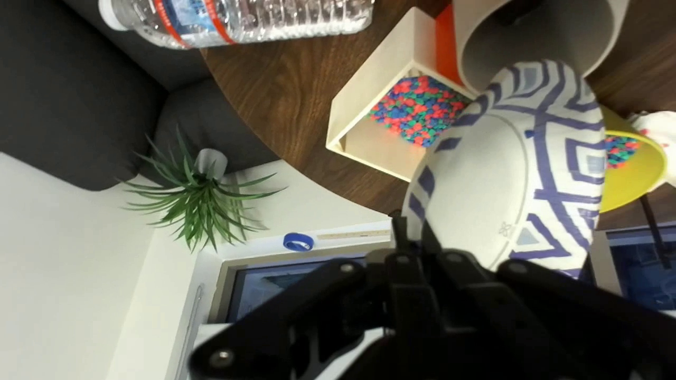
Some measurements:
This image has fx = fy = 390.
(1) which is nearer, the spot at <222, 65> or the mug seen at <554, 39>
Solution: The mug seen at <554, 39>.
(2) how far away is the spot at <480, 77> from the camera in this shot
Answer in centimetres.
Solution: 23.3 cm.
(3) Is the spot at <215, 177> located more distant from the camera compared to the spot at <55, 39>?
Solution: Yes.
